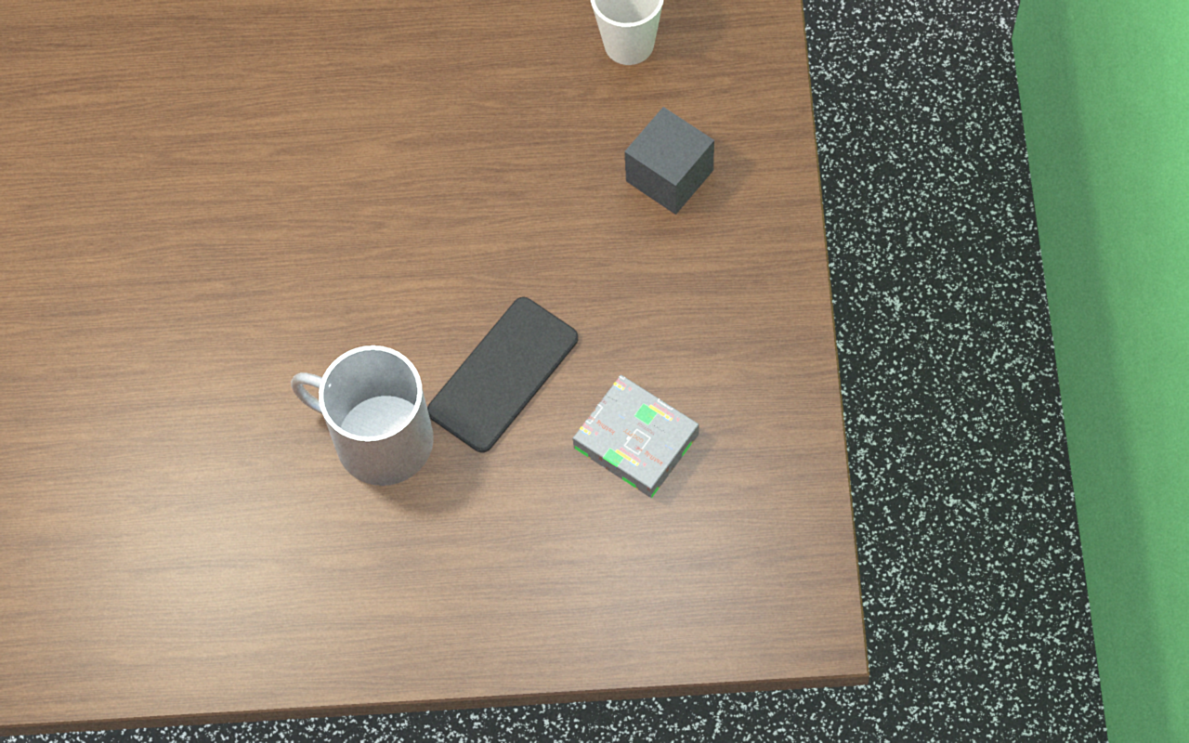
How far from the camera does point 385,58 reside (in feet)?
7.649

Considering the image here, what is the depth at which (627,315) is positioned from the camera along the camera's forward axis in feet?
7.275

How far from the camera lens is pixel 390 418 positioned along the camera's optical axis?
2181 millimetres

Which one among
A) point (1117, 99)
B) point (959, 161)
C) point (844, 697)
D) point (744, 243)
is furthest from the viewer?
point (959, 161)

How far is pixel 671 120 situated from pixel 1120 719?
0.959m

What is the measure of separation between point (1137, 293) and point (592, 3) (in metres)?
0.673

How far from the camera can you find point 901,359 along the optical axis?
303.5cm

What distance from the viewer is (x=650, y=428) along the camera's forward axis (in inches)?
84.49

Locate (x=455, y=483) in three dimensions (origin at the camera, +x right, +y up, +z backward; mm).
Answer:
(-121, -97, -2159)

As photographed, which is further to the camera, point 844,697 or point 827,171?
point 827,171

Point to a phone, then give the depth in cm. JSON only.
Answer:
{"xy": [503, 374], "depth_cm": 219.0}

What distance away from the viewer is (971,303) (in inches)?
120.56

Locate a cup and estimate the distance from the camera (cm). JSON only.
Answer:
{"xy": [628, 28], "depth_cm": 224.1}

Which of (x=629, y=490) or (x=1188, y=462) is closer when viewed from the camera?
(x=629, y=490)

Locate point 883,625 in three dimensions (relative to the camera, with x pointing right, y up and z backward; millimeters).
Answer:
(339, -297, -2902)

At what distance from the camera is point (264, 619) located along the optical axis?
2.116 m

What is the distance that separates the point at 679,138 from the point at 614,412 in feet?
0.855

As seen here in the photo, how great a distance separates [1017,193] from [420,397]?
126.8 cm

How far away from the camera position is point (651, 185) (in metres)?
2.238
